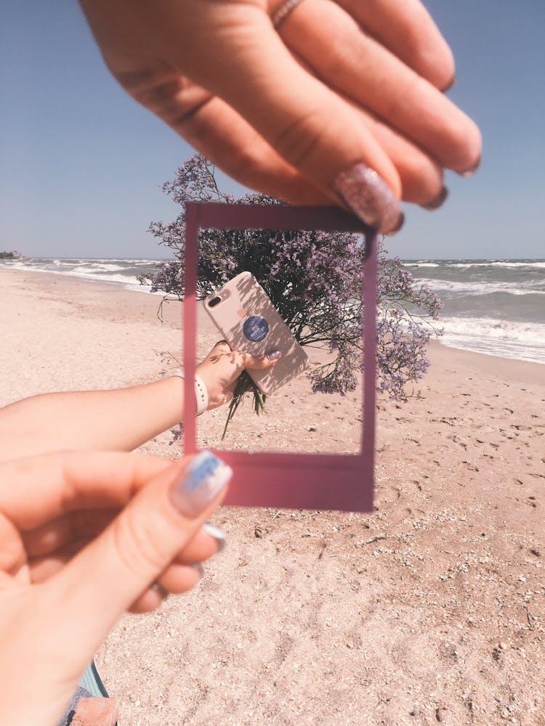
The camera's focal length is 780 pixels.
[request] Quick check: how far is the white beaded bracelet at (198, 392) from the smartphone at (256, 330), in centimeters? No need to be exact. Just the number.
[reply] 13
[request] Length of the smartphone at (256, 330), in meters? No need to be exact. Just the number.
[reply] 0.14
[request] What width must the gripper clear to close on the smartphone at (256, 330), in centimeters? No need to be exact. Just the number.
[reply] 7
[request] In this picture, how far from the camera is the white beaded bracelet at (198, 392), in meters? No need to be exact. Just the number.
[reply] 1.03
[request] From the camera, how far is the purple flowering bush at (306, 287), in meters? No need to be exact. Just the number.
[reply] 1.07
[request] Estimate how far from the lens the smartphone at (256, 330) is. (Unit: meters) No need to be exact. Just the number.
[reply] 0.97
